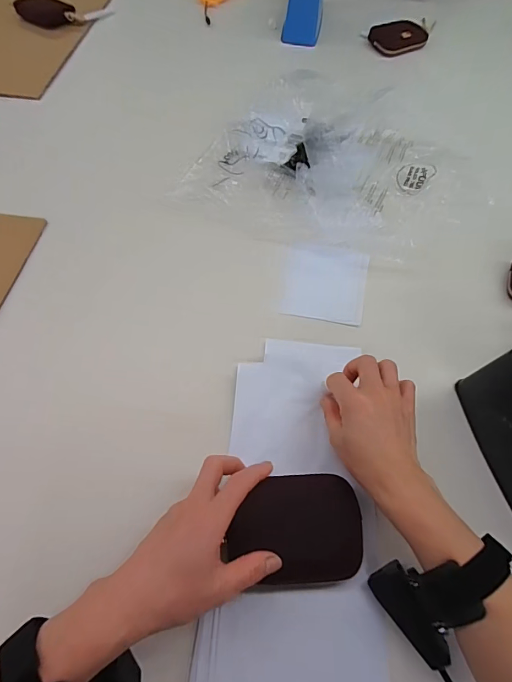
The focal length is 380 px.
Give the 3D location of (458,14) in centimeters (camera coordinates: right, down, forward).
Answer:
(43.0, -69.2, 80.7)

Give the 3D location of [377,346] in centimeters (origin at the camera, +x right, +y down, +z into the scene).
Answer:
(14.3, 0.7, 44.6)

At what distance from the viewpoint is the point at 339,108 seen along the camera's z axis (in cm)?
61.3

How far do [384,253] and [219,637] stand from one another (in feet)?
1.47

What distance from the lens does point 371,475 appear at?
0.32 m

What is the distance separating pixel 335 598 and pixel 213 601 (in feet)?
0.39

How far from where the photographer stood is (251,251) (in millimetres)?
498

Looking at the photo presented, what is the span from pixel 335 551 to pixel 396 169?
52.0cm

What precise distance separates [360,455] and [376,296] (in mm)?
223

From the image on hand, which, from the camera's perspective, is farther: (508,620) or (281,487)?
(281,487)

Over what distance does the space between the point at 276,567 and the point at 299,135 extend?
0.59 m

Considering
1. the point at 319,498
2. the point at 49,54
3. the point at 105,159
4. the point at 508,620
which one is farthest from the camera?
the point at 49,54

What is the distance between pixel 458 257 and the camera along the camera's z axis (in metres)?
0.49

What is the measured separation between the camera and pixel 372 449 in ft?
1.06

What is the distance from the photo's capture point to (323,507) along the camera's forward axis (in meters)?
0.34

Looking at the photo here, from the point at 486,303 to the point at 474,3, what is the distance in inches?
31.16

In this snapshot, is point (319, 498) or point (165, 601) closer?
point (165, 601)

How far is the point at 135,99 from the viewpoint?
669mm

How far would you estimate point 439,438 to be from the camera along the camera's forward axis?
401mm

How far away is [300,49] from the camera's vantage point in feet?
2.48

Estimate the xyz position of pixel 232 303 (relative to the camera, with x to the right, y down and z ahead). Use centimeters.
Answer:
(-3.0, -4.6, 47.6)

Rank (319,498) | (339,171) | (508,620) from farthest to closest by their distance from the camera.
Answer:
(339,171), (319,498), (508,620)
